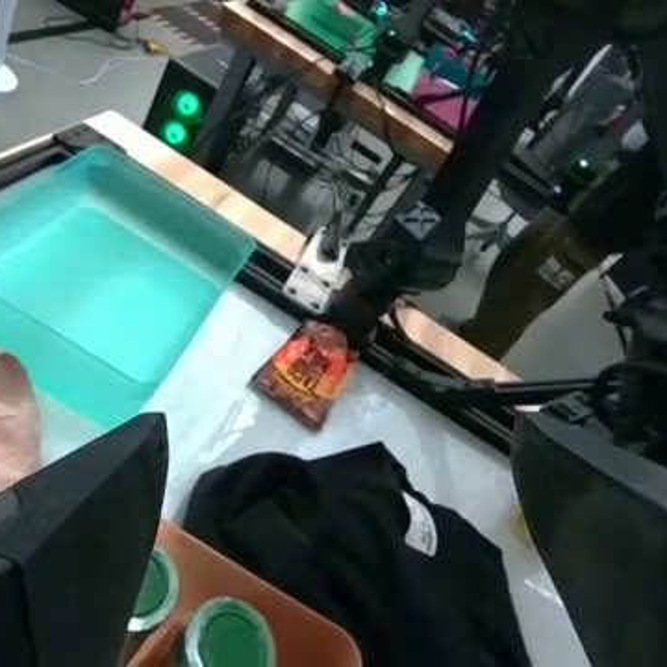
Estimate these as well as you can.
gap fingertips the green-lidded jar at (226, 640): 7.9 inches
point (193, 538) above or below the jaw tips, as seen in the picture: below
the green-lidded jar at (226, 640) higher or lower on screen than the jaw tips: lower
